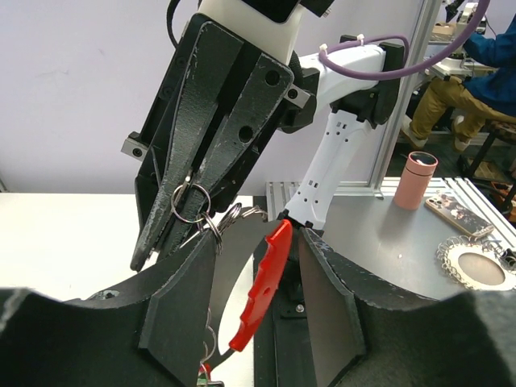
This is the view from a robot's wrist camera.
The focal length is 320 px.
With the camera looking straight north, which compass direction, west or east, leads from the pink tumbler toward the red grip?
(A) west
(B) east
(A)
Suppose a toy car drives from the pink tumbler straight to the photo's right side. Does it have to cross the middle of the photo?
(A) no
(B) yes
(A)
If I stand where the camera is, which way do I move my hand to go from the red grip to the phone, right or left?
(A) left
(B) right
(B)
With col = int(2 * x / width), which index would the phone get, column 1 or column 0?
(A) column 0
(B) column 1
(B)
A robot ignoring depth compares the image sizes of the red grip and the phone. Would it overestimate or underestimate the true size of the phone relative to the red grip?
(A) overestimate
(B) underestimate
(B)
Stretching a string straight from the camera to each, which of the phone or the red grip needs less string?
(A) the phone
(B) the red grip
(B)
